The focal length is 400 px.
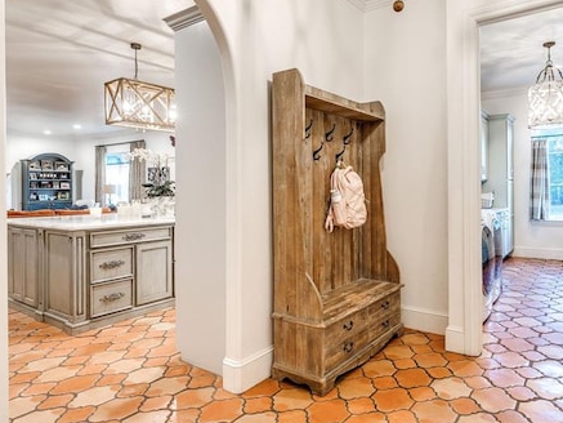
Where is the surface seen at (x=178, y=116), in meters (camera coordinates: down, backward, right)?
(-0.66, -2.78, -0.70)

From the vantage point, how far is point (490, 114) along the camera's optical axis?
622 cm

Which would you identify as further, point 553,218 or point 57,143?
point 57,143

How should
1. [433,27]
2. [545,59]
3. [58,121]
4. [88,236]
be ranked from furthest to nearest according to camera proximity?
[58,121] > [545,59] > [88,236] > [433,27]

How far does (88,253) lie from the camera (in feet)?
11.7

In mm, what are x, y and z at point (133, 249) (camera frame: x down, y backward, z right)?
(342, -3871, -1361)

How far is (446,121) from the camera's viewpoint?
2.93 meters

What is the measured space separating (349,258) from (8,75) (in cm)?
557

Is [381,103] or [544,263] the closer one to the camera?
[381,103]

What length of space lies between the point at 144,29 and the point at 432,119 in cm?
300

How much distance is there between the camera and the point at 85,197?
1180 centimetres

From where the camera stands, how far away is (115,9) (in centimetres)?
364

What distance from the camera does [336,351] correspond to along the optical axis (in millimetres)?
2377

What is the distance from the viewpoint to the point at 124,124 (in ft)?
13.6

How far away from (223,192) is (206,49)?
0.95 meters

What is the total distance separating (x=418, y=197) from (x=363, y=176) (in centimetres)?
47

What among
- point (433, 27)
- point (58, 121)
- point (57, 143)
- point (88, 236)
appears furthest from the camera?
point (57, 143)

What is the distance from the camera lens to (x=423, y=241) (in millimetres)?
3137

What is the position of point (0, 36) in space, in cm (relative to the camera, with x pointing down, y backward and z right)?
(-57, -134, -90)

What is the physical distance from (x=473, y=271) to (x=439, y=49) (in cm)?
171

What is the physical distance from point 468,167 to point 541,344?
4.73ft

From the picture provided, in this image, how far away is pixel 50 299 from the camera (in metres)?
3.79

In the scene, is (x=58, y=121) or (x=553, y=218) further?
(x=58, y=121)
